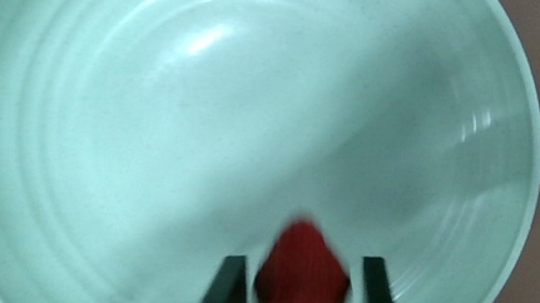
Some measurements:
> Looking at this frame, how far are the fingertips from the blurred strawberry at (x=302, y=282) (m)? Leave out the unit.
0.016
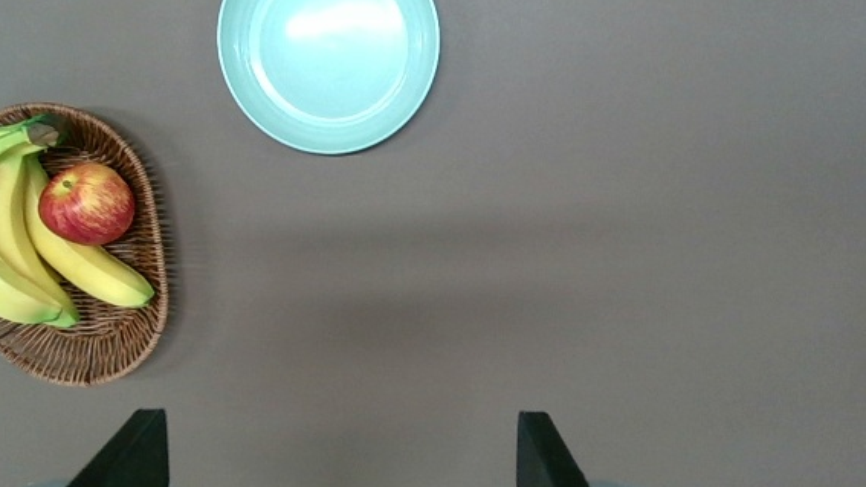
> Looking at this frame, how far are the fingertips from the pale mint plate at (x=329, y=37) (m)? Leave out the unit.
0.433
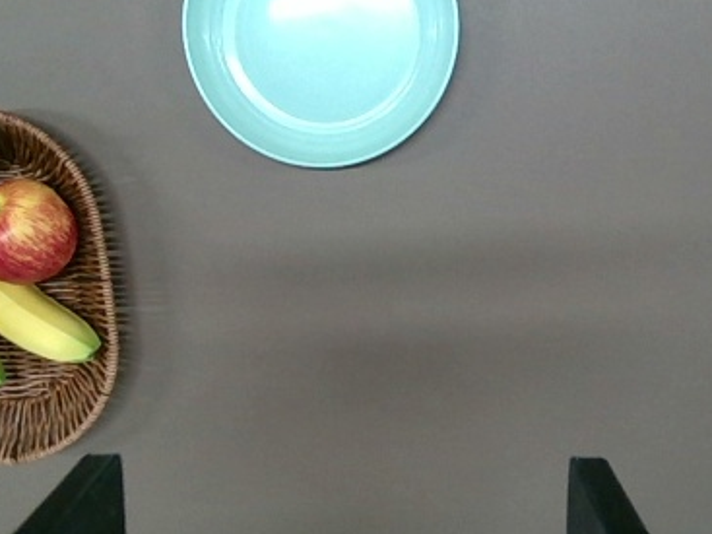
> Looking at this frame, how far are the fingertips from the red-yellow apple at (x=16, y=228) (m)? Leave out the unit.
0.441
